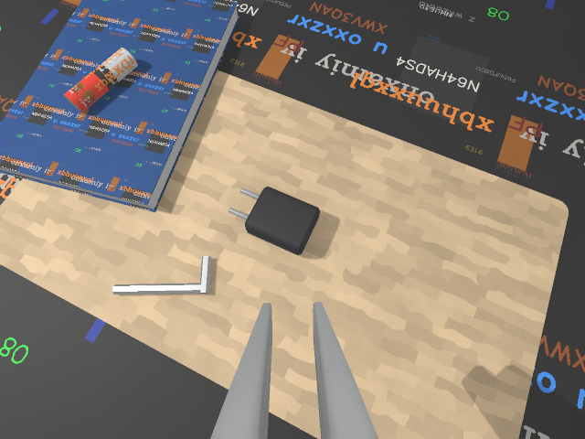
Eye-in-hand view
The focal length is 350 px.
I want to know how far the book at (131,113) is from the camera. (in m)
0.301 m.
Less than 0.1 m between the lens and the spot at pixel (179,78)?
No.
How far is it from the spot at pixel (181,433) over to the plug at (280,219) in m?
0.160 m.
